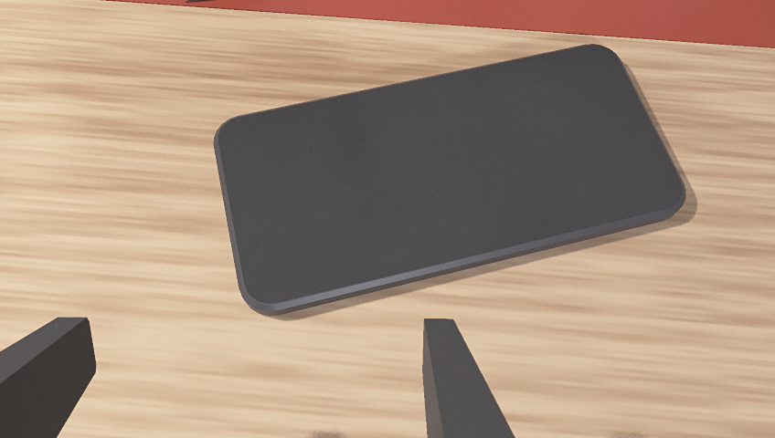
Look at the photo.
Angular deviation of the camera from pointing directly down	25°
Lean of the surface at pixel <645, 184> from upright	90°
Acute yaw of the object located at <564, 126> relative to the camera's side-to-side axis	15°
